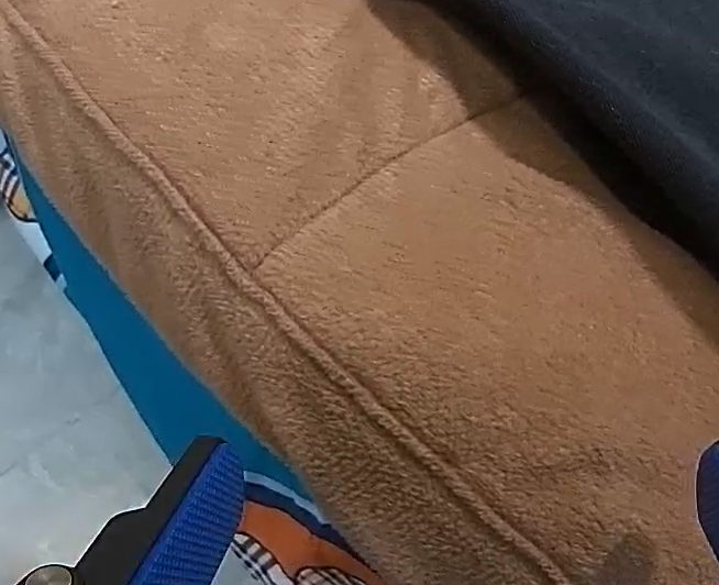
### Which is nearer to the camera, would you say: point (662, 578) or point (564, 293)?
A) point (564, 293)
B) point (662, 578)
B

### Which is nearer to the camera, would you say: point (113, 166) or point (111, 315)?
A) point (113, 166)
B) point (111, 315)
A

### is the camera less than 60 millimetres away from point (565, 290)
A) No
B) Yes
A

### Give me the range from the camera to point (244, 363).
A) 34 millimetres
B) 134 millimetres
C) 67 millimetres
B

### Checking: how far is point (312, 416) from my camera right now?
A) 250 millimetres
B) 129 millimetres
B

